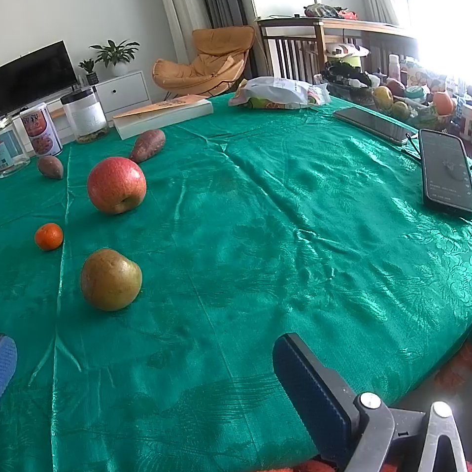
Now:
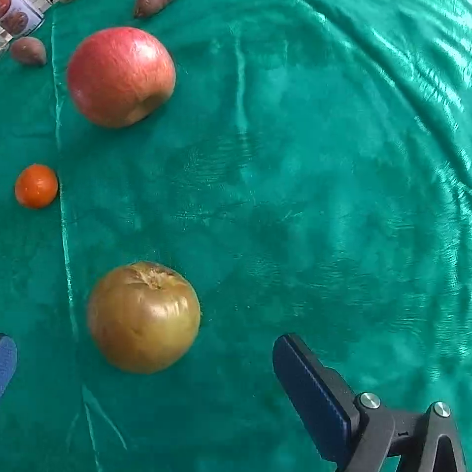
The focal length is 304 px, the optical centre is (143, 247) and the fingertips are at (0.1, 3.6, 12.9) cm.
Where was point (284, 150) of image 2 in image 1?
[196, 226]
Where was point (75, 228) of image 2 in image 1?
[70, 260]
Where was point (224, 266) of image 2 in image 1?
[156, 272]
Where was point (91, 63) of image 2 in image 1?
[102, 172]
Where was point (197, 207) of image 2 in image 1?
[145, 249]
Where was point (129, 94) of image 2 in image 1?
[121, 190]
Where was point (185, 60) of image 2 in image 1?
[153, 188]
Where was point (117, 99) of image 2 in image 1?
[113, 193]
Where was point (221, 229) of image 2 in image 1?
[157, 257]
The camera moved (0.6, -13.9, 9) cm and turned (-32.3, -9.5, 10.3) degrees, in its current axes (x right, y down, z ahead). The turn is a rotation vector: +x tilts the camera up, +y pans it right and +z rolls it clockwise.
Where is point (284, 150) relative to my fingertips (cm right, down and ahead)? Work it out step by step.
Match in image 1: (196, 226)
Lens distortion: large, but it mostly cancels out here
With the camera's turn undone = (196, 226) rotated by (32.3, 9.5, -10.3) degrees = (247, -1)
Parallax in y = -1 − 150 = -151 px
Pixels from centre = -1 − 247 = -248 px
Depth = (focal length × move down − pixels from centre × move ahead) ÷ parallax = (304 × (-13.9) − (-248) × 9) ÷ (-151) = (-4225.6 − (-2232)) ÷ (-151) = -1993.6 ÷ (-151) = 13.2 cm
Right of the camera ≈ 6.9 cm
Down from the camera ≈ -4.8 cm
Offset = (right, down, depth) − fingertips = (6.9, -4.8, 13.2) − (0.1, 3.6, 12.9) = (6.8, -8.4, 0.3) cm
Would the fingertips close on that exact spot? no
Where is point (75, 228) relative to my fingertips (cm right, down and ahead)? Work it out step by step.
Match in image 1: (70, 260)
Lens distortion: small
With the camera's turn undone = (70, 260) rotated by (32.3, 9.5, -10.3) degrees = (103, 86)
Parallax in y = 86 − 228 = -142 px
Pixels from centre = 86 − 247 = -161 px
Depth = (focal length × move down − pixels from centre × move ahead) ÷ parallax = (304 × (-13.9) − (-161) × 9) ÷ (-142) = (-4225.6 − (-1449)) ÷ (-142) = -2776.6 ÷ (-142) = 19.6 cm
Right of the camera = (x − centre x) × depth ÷ focal length = (75 − 143) × 19.6 ÷ 304 = -4.4 cm
Down from the camera = (y − centre y) × depth ÷ focal length = (228 − 247) × 19.6 ÷ 304 = -1.2 cm
Offset = (right, down, depth) − fingertips = (-4.4, -1.2, 19.6) − (0.1, 3.6, 12.9) = (-4.5, -4.8, 6.7) cm
Would the fingertips close on that exact spot? no
